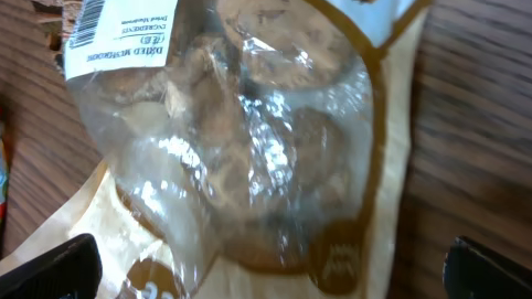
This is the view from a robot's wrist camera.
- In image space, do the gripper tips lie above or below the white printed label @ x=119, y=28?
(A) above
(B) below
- (B)
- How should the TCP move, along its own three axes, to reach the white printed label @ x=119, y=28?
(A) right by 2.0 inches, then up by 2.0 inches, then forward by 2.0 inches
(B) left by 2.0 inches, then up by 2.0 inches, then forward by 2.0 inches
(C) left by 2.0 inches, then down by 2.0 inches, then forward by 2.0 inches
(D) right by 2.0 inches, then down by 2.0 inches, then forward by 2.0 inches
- (B)
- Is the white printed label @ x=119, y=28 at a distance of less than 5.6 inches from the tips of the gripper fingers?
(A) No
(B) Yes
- (B)
